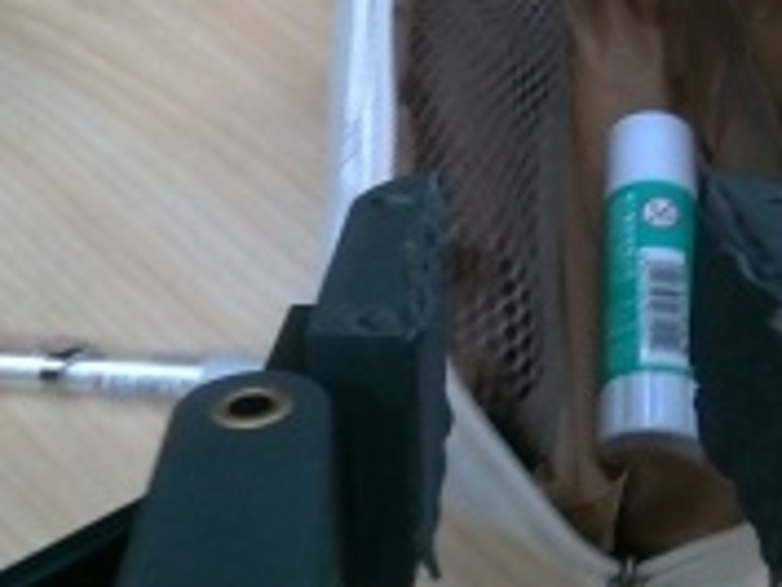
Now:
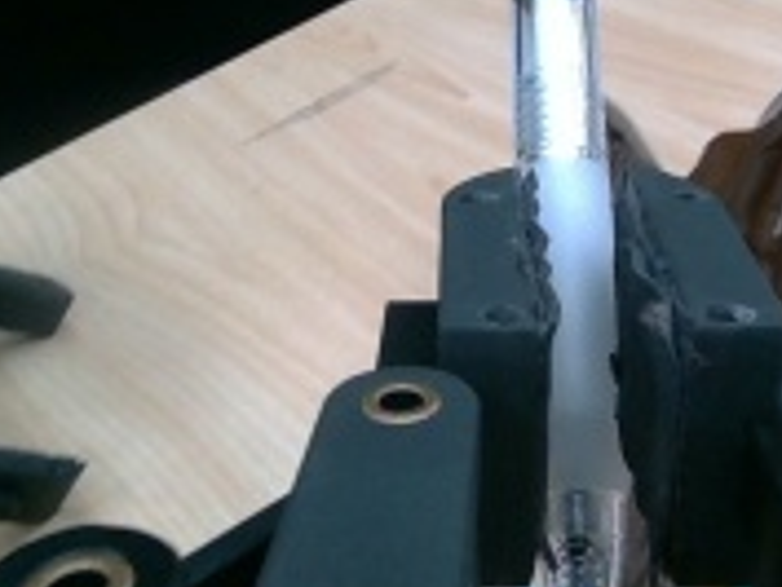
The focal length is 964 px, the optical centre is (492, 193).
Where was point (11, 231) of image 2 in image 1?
out of view
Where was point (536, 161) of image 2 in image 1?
moved
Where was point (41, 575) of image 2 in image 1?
on the gripper
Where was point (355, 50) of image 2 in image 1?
out of view
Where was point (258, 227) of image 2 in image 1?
out of view
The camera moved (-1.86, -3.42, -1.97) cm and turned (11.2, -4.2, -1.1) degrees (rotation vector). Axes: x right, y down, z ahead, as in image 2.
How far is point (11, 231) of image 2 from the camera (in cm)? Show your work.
In image 1: out of view, so can't triangulate
Depth by eye ≈ 42.5 cm
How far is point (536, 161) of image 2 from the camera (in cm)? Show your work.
In image 1: it moved, so can't triangulate
Depth by eye ≈ 10.2 cm
